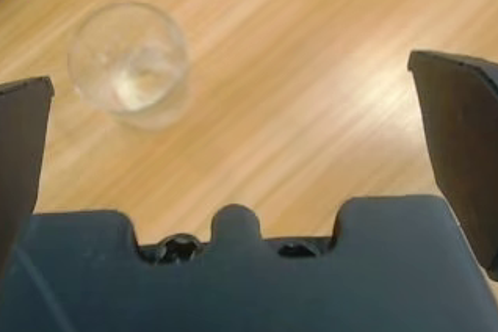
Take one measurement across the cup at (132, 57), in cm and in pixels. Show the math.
Actual span ~ 8.7 cm
Endpoints: (107, 109), (157, 9)
Span in the image = sqrt((157 - 107)**2 + (109 - 9)**2) = 112 px
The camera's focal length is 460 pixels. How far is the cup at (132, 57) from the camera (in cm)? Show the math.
Distance from the camera = focal length * actual span / span in the image = 460 * 8.7 / 112 = 35.7 cm
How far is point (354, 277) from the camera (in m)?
0.051
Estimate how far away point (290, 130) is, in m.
0.354
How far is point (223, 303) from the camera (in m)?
0.049
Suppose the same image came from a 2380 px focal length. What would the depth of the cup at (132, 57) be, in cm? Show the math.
Distance from the camera = focal length * actual span / span in the image = 2380 * 8.7 / 112 = 184.9 cm
